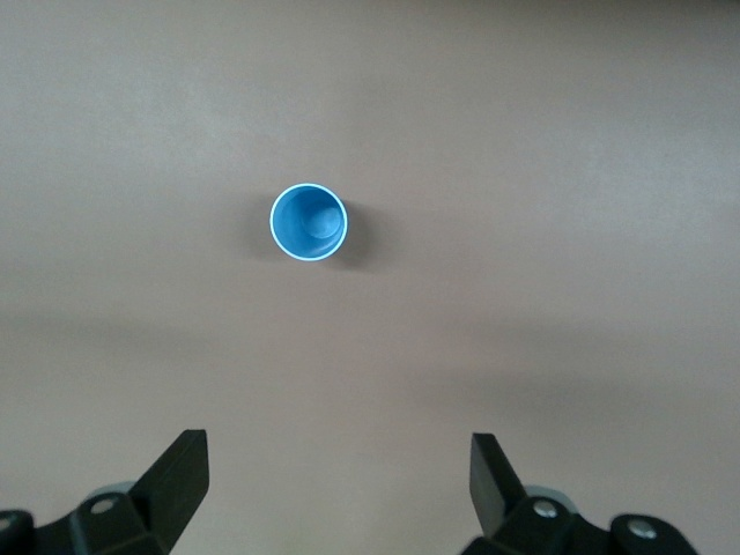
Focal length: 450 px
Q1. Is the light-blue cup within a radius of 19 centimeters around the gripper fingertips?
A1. No.

